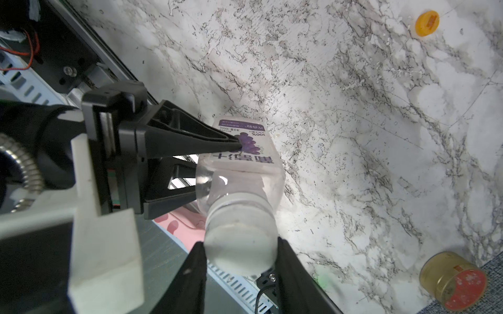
**Question:** To get my fingers lined up with the white cap near (241, 230), which way and how far do I move sideways? Answer in mm. Roughly is fine. Write numbers in words.
**Answer:** two millimetres to the left

**Question:** Measure the sideways offset of the orange cap near (427, 23) from the jaws. Answer in mm. Roughly is fine. Write numbers in words.
**Answer:** two hundred sixty-six millimetres to the right

**Question:** left/right distance from the fingertips to the short bottle
Answer in mm. Roughly is fine. Write numbers in words.
**Answer:** two millimetres to the left

**Question:** Still short of the orange cap near (427, 23) after the jaws advance 600 millimetres straight ahead?
**Answer:** no

**Question:** How far above or below the gripper's pointing line does the orange cap near (427, 23) sit in the in-hand camera? Answer in mm. Roughly is fine. Write numbers in words.
**Answer:** one hundred thirty-one millimetres up

**Question:** What is the depth gap between the gripper fingertips and the short bottle, along the approach direction only? Answer in mm. Roughly is fine. Write numbers in words.
**Answer:** forty-seven millimetres

